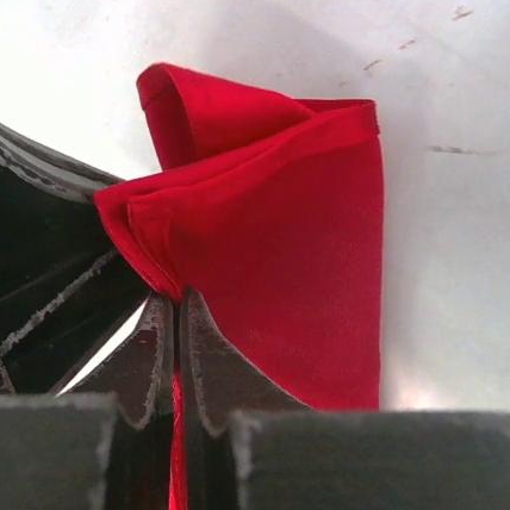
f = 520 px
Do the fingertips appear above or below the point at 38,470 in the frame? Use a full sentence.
The fingertips appear above the point at 38,470 in the frame.
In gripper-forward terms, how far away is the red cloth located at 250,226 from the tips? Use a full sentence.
The along-axis distance from the fingertips to the red cloth located at 250,226 works out to 0.6 in.
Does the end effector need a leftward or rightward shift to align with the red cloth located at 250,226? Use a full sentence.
For alignment with the red cloth located at 250,226, the direction of travel is right.
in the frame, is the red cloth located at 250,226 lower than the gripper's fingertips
No.
